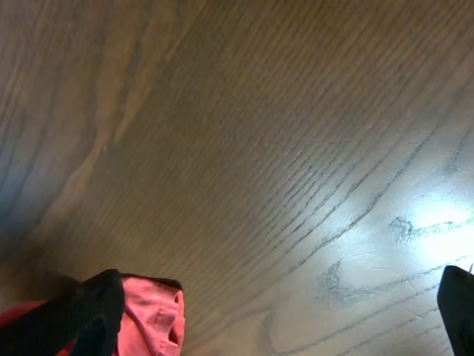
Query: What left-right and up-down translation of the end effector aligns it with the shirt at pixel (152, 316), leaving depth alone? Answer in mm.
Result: Translate 116 millimeters left and 166 millimeters down.
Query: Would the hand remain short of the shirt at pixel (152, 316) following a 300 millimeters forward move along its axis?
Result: no
